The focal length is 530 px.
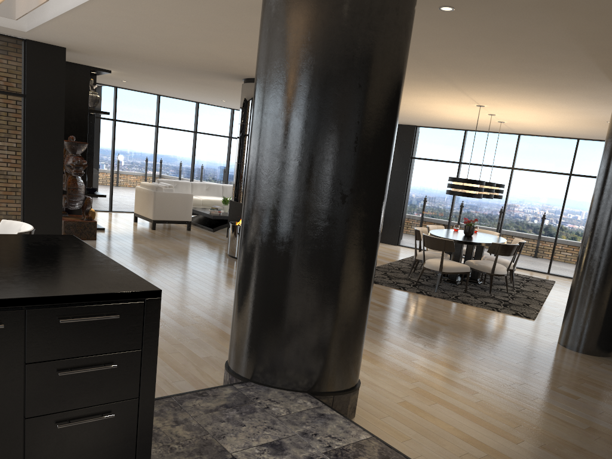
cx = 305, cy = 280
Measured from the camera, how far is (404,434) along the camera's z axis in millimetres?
3367

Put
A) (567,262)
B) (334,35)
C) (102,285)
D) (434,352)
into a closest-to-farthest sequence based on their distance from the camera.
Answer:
(102,285) → (334,35) → (434,352) → (567,262)

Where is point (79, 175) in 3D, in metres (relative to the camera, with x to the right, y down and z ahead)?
(-3.53, -1.63, 8.22)

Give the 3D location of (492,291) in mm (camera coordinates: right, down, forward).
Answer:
(2921, 177, 8279)

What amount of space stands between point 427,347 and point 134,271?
3.83 meters

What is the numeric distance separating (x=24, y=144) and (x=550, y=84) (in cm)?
661

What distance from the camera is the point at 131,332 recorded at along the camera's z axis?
1.97 m

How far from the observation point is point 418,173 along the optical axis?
12.0 m

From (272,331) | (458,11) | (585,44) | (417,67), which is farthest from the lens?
(417,67)

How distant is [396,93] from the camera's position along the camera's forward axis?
3029mm

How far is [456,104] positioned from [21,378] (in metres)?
7.54

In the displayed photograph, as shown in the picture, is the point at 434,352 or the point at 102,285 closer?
the point at 102,285

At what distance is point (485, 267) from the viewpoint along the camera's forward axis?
8.11 meters

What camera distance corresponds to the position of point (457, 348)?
5.27 m

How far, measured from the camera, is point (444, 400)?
3.98 meters

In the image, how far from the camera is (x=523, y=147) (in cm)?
1084

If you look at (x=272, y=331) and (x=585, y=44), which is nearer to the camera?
(x=272, y=331)

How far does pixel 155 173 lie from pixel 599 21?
34.7ft

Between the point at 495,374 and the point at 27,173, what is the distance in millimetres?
6493

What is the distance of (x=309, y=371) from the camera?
10.7 ft

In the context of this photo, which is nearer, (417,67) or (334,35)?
(334,35)

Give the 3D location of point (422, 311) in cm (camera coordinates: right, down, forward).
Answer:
(145, 39, 657)

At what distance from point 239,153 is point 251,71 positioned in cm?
133
